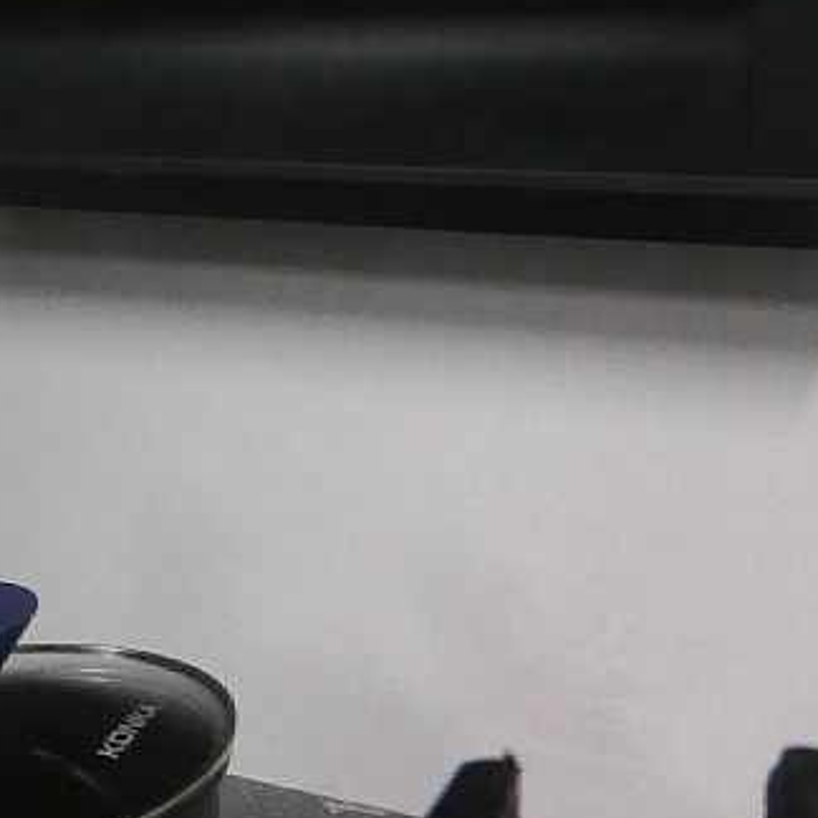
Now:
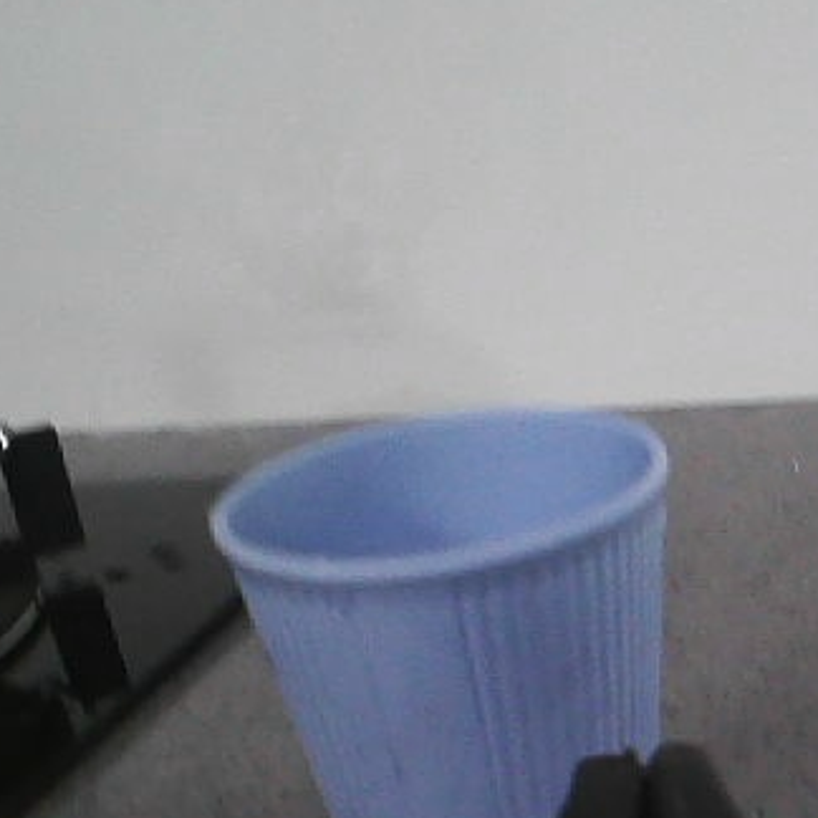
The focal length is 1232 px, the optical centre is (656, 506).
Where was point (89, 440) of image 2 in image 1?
[329, 807]
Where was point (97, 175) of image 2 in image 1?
[389, 574]
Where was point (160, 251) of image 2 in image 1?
[430, 651]
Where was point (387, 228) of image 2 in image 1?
[651, 683]
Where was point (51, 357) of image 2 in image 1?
[307, 718]
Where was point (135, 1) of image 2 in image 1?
[460, 437]
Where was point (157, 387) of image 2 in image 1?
[397, 769]
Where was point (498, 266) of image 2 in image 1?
[754, 744]
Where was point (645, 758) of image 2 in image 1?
out of view
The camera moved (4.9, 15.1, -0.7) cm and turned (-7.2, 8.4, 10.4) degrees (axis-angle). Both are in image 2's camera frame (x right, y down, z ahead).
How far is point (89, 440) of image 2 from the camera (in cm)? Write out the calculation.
Match in image 1: (329, 807)
Lens distortion: small
With the camera's turn undone = (329, 807) rotated by (7.2, -8.4, -10.4) degrees = (187, 729)
Disparity in y = 729 - 440 = 289 px
Pixels from centre = 729 - 506 = 223 px
Depth = (focal length · move down - pixels from centre · move ahead) / disparity = (1232 · 15.1 - 223 · (-0.7)) / 289 = (18603.2 - (-156.1)) / 289 = 18759.3 / 289 = 64.9 cm
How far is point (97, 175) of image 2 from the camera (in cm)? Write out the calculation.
Match in image 1: (389, 574)
Lens distortion: small
With the camera's turn undone = (389, 574) rotated by (7.2, -8.4, -10.4) degrees = (197, 485)
Disparity in y = 485 - 175 = 310 px
Pixels from centre = 485 - 506 = -21 px
Depth = (focal length · move down - pixels from centre · move ahead) / disparity = (1232 · 15.1 - (-21) · (-0.7)) / 310 = (18603.2 - 14.7) / 310 = 18588.5 / 310 = 60.0 cm
